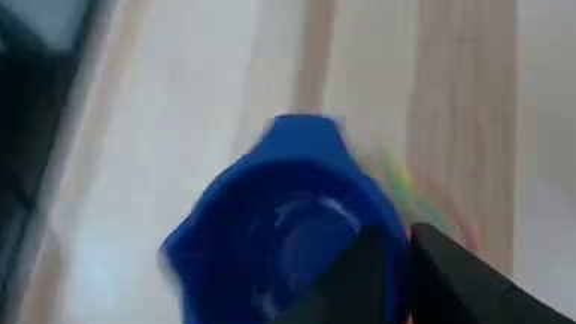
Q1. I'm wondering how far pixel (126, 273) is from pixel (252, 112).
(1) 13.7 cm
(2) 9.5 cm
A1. (2) 9.5 cm

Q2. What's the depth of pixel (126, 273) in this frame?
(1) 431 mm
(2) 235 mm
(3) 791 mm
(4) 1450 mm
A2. (2) 235 mm

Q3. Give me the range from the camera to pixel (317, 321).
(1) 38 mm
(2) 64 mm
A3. (2) 64 mm

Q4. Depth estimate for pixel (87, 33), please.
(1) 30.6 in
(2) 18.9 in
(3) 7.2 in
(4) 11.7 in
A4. (4) 11.7 in

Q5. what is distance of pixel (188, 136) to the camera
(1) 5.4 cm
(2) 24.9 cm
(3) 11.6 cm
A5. (2) 24.9 cm

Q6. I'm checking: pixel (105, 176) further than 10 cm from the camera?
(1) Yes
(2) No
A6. (1) Yes

